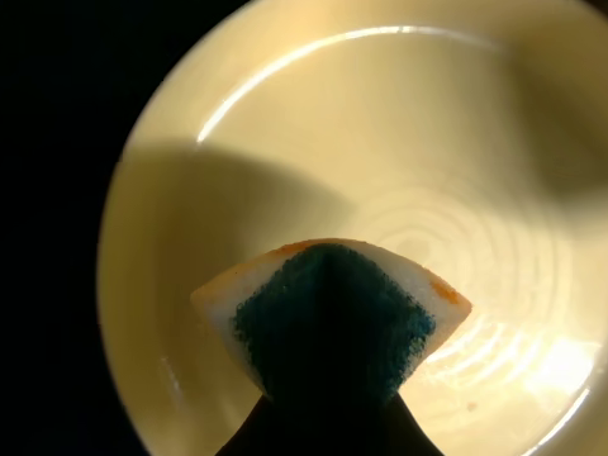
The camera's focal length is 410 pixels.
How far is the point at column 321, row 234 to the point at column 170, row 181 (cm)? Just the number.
5.0

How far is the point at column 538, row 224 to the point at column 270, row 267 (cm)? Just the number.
10.5

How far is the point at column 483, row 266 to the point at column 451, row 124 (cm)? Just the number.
4.9

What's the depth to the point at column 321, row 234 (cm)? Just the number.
13.3

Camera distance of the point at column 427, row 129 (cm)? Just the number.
13.4

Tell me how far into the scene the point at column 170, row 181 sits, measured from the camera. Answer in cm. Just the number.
12.9

